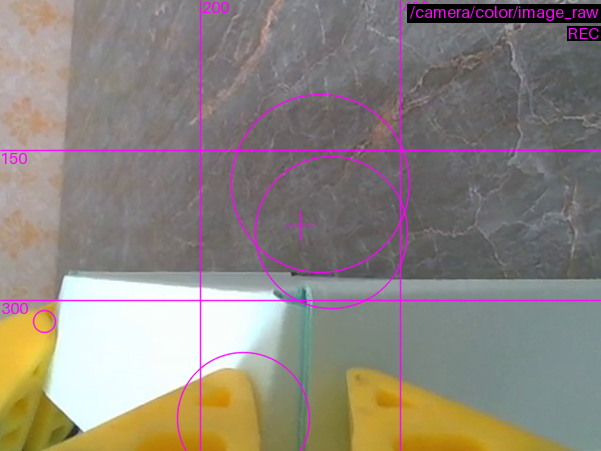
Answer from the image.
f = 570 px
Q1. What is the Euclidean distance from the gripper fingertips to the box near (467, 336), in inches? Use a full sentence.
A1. The box near (467, 336) sits 1.3 in from the gripper's fingertips.

